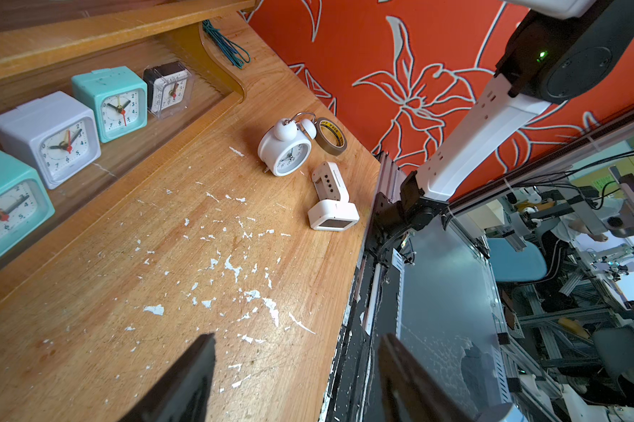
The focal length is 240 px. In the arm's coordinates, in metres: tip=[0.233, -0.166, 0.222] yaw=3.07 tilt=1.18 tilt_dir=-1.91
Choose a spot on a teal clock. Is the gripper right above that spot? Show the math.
Teal clock: at (109, 90)
Spot straight below the gripper: (179, 374)
Gap right in the picture ≈ -0.143 m
Gap up in the picture ≈ 0.218 m
Picture right, in the arm's axes = (cos(yaw), sin(yaw)) = (cos(3.07), sin(3.07)) = (-0.997, 0.072)
Picture up, in the arm's axes = (-sin(yaw), cos(yaw)) = (-0.072, -0.997)
Move = gap right × picture right + gap up × picture up = -0.143 × (-0.997, 0.072) + 0.218 × (-0.072, -0.997) = (0.127, -0.228) m
Target = tip + move = (0.233, -0.166) + (0.127, -0.228) = (0.360, -0.394) m
Length of the move = √(0.127² + (-0.228)²) = 0.261 m
Lined up (within 0.02 m)? 0.261 ≥ 0.02, so no
